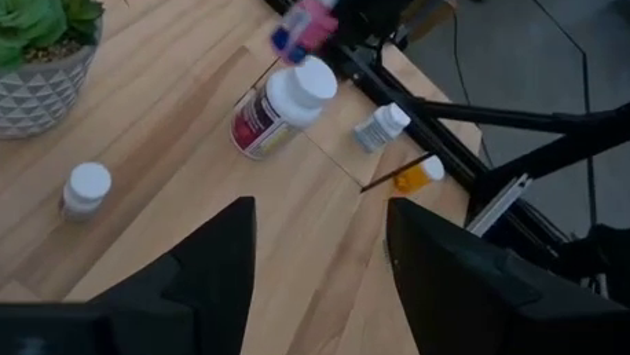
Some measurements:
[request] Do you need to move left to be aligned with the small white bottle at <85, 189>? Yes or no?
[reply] Yes.
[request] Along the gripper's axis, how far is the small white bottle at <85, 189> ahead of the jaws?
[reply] Roughly 0.246 m.
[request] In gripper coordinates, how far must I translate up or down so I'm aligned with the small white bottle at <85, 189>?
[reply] 0.111 m down.
